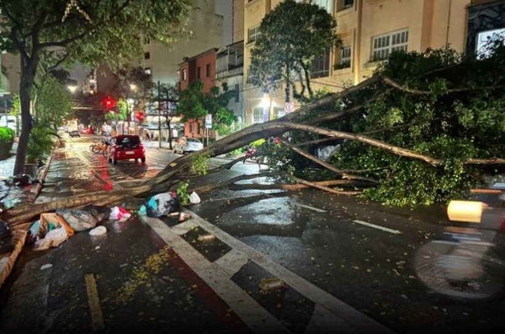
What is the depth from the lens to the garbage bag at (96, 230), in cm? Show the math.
Opposite edges: (88, 233), (106, 228)
Real size across the view ≈ 37.6 cm
Size in the image = √((106 - 88)² + (233 - 228)²) = 19 px
Focal length ≈ 360 px
Depth = focal length · real size / size in the image = 360 · 37.6 / 19 = 712.4 cm
